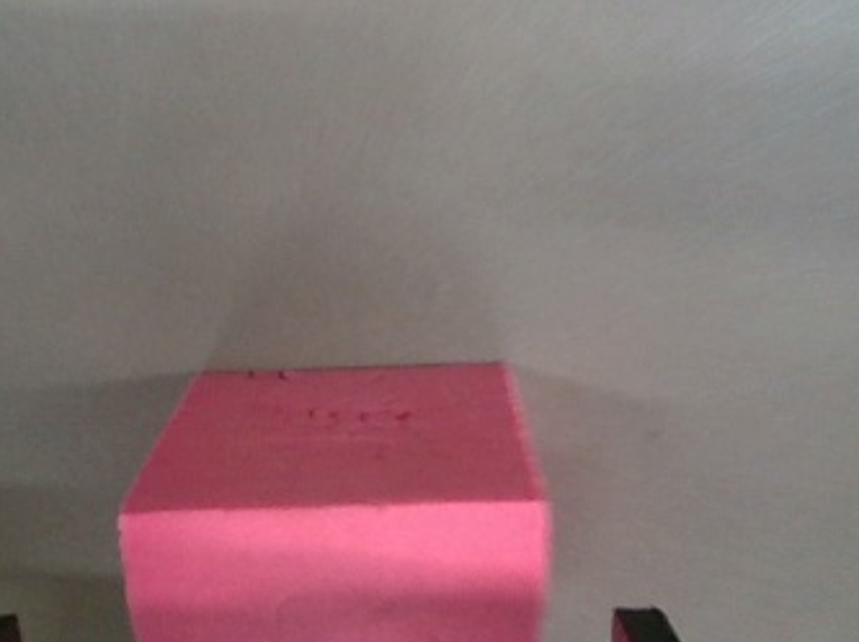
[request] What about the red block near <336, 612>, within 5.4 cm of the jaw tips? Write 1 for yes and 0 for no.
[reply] 1
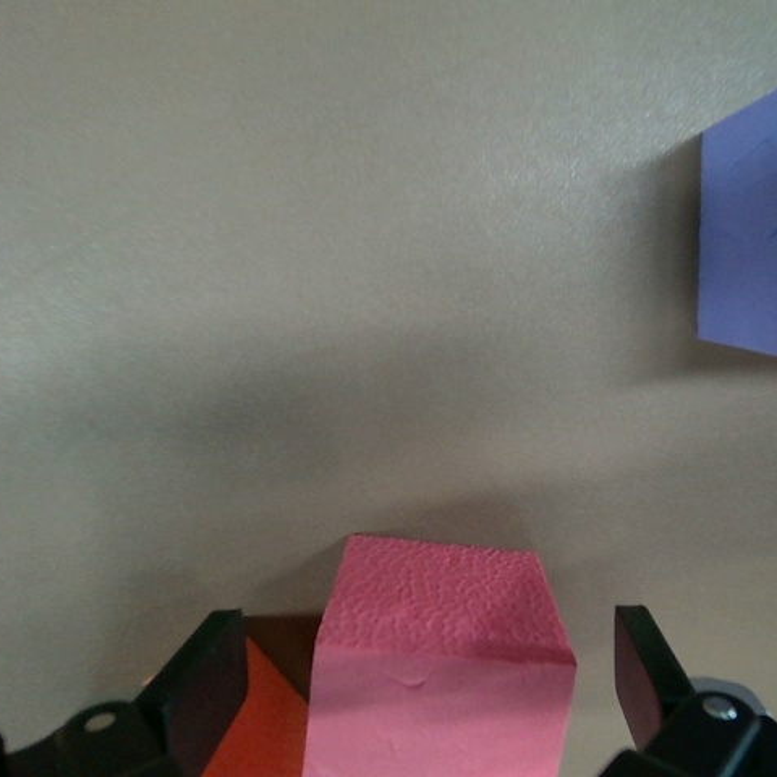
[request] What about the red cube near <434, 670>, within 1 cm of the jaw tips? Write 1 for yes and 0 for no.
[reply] 0
